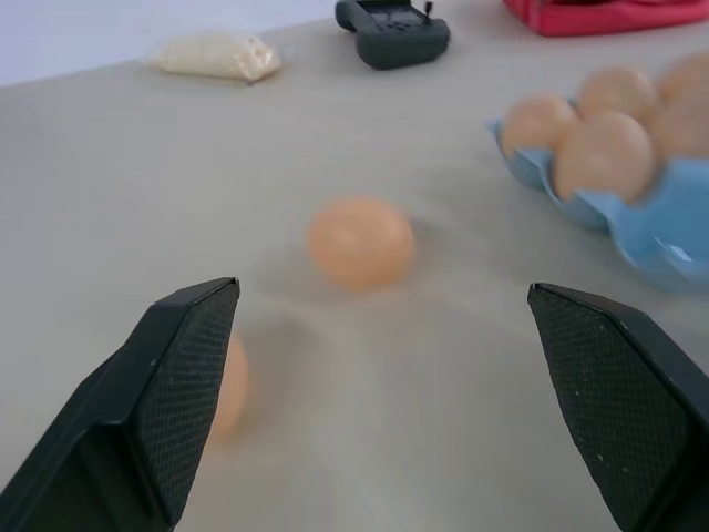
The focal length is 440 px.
For this photo, is pixel (637,420) or pixel (686,108) closer to the camera? -> pixel (637,420)
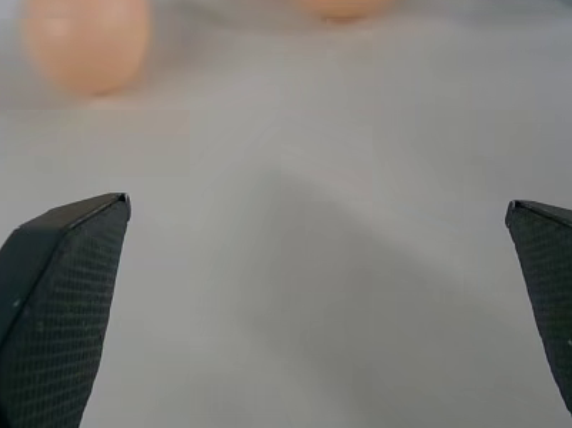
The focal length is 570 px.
For this photo, is pixel (295,200) or pixel (99,324) closer to the camera? -> pixel (99,324)
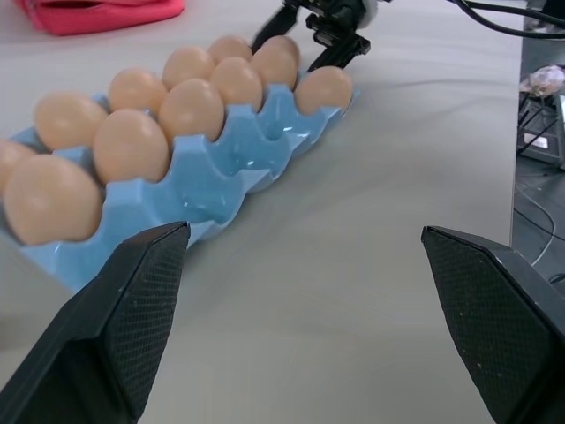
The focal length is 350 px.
For this photo, is pixel (350,189) or pixel (56,160) closer to the camera? -> pixel (56,160)
